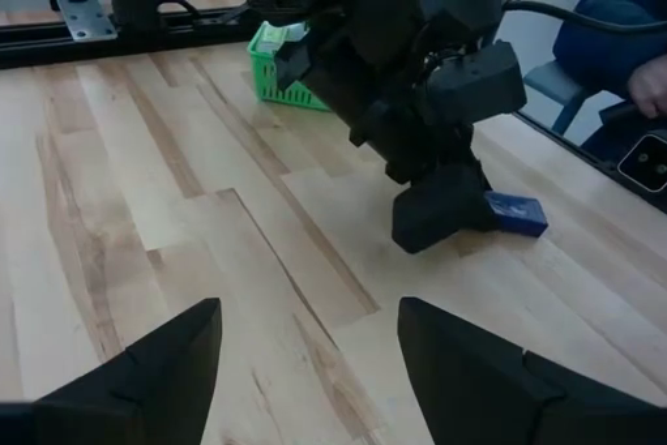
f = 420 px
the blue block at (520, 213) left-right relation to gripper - Right
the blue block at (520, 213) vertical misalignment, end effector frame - Down by 43 mm
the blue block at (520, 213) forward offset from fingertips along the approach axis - 237 mm
